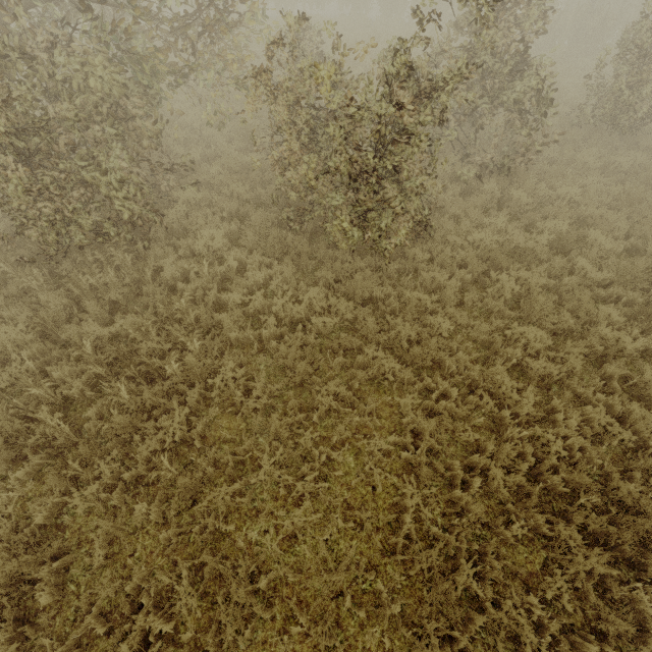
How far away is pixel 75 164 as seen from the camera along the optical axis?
5.62m

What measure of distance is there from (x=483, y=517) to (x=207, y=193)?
27.7 feet

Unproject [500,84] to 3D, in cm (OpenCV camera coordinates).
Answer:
(408, -565, 762)

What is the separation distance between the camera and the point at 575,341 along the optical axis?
5.66 metres

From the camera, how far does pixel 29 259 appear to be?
19.8 ft

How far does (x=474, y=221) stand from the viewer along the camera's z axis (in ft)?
25.8

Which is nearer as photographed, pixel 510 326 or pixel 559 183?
pixel 510 326

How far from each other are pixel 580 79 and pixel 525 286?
511 inches

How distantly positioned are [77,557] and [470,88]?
11554 mm

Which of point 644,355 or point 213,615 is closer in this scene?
point 213,615

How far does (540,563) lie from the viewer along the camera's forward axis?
13.9 feet

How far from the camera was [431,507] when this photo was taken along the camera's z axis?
178 inches

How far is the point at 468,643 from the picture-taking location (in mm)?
3492

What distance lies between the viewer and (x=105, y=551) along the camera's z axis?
13.2 ft

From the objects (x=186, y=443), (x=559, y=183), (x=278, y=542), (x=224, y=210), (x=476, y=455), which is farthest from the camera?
(x=559, y=183)

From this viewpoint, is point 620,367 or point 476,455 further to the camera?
point 620,367

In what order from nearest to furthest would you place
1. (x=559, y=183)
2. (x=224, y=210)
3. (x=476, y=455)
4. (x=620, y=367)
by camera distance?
(x=476, y=455) < (x=620, y=367) < (x=224, y=210) < (x=559, y=183)

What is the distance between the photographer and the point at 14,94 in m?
4.37

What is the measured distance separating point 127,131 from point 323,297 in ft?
16.6

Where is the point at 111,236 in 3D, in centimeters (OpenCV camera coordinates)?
(-402, -167, 612)

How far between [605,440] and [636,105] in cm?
1004

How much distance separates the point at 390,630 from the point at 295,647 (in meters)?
1.11

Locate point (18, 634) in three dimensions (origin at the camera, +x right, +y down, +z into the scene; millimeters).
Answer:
(-3419, 3430, 3629)
